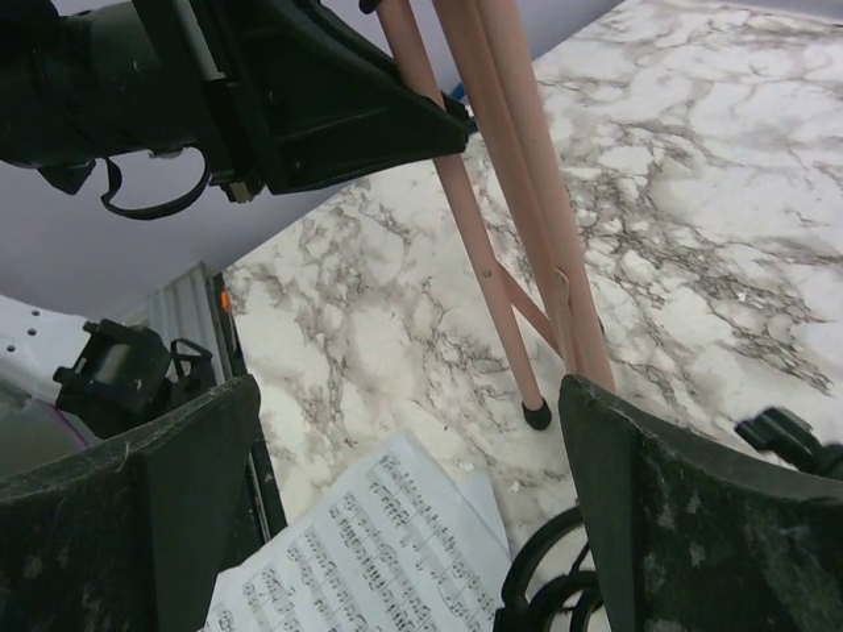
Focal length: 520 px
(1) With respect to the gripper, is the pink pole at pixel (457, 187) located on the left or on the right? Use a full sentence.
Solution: To reach the pink pole at pixel (457, 187), the hand has to go right.
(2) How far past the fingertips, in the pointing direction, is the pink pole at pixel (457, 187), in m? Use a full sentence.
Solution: Measured along the approach axis, the fingertips are short of the pink pole at pixel (457, 187) by 0.120 m.
